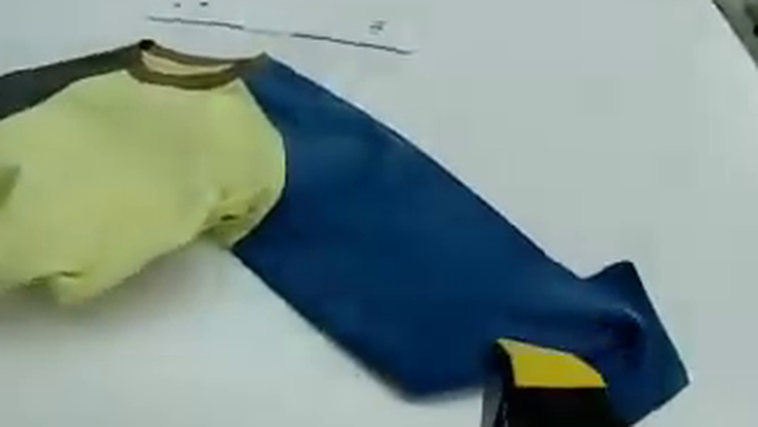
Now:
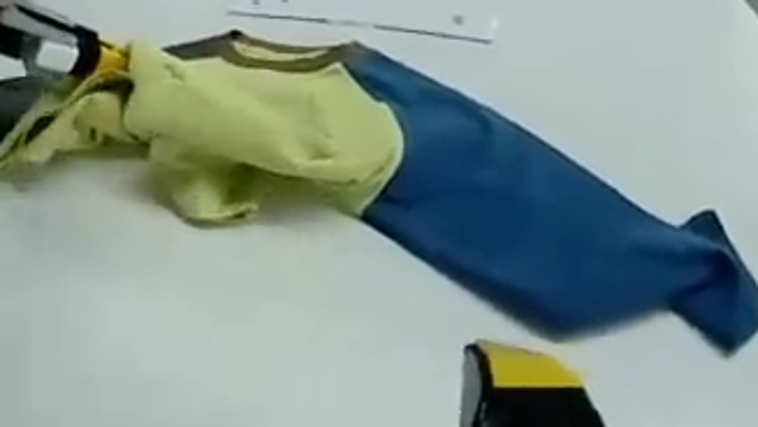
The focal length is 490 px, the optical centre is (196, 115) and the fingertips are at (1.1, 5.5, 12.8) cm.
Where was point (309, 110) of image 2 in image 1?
[198, 133]
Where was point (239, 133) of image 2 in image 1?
[125, 159]
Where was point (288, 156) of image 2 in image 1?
[169, 186]
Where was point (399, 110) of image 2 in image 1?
[290, 134]
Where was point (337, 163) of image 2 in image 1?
[215, 195]
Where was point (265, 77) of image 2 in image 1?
[163, 95]
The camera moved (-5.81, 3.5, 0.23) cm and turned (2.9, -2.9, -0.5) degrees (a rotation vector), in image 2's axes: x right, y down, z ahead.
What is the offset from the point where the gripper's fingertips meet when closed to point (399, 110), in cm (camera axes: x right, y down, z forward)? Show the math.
Match in image 1: (290, 134)
Lens distortion: too large to triangulate
Estimated depth ≈ 32.4 cm
Right of the camera ≈ 14.3 cm
Down from the camera ≈ -0.4 cm
From the fingertips = (right, down, depth) - fingertips = (14.3, -0.4, 32.4) - (1.1, 5.5, 12.8) = (13.2, -5.9, 19.6) cm
Is that point where the fingertips would close? no
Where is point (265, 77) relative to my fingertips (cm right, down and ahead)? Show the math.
Match in image 1: (163, 95)
Lens distortion: small
Corrected for the turn = (163, 95) rotated by (-2.9, 2.9, 0.5) degrees = (188, 120)
Shift in x = 188 - 265 = -77 px
Pixels from centre = 188 - 196 = -8 px
Depth = (focal length · move right - pixels from centre · move ahead) / shift = (490 · (-5.81) - (-8) · 0.23) / (-77) = (-2846.9 - (-1.84)) / (-77) = -2845.06 / (-77) = 36.9 cm
Right of the camera = (x - centre x) · depth / focal length = (265 - 196) · 36.9 / 490 = 5.2 cm
Down from the camera = (y - centre y) · depth / focal length = (77 - 115) · 36.9 / 490 = -2.9 cm
From the fingertips = (right, down, depth) - fingertips = (5.2, -2.9, 36.9) - (1.1, 5.5, 12.8) = (4.1, -8.4, 24.1) cm
Is that point where the fingertips would close? no
